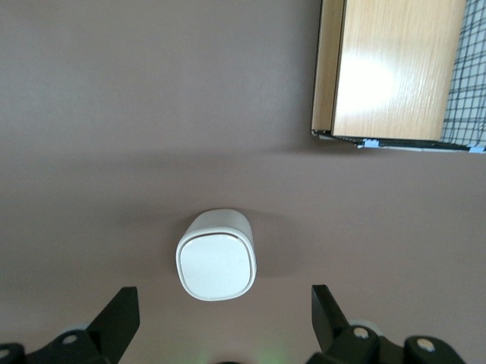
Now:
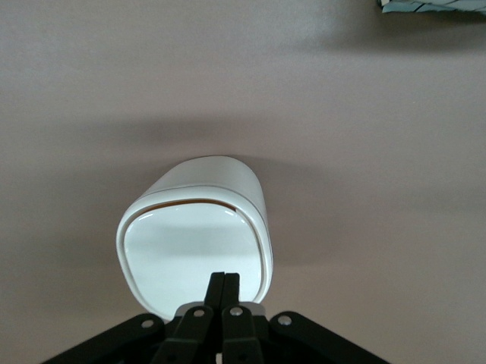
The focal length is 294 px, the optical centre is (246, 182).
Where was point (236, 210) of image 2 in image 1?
[238, 238]
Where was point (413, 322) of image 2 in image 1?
[351, 316]
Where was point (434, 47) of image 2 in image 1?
[342, 151]
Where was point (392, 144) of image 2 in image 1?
[325, 201]
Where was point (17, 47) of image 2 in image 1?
[114, 149]
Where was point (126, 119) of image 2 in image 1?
[172, 187]
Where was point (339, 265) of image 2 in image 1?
[300, 276]
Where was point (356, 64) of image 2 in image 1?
[301, 159]
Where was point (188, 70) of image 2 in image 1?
[209, 162]
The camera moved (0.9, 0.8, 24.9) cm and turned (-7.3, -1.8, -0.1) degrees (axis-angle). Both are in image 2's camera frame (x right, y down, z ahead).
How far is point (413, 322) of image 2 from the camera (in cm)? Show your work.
Same point in image 1: (351, 316)
Lens distortion: small
Corrected for the turn = (351, 316) rotated by (7.3, 1.8, 0.1) degrees = (356, 274)
Parallax in x = 356 - 413 = -57 px
Pixels from centre = 356 - 246 = 110 px
Depth = (focal length * move right - pixels from centre * move ahead) / parallax = (294 * 0.9 - 110 * 24.9) / (-57) = (264.6 - 2739) / (-57) = -2474.4 / (-57) = 43.4 cm
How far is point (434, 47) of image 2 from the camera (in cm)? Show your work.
Same point in image 1: (342, 151)
Lens distortion: small
Corrected for the turn = (342, 151) rotated by (7.3, 1.8, 0.1) degrees = (355, 112)
Parallax in x = 355 - 434 = -79 px
Pixels from centre = 355 - 246 = 109 px
Depth = (focal length * move right - pixels from centre * move ahead) / parallax = (294 * 0.9 - 109 * 24.9) / (-79) = (264.6 - 2714.1) / (-79) = -2449.5 / (-79) = 31.0 cm
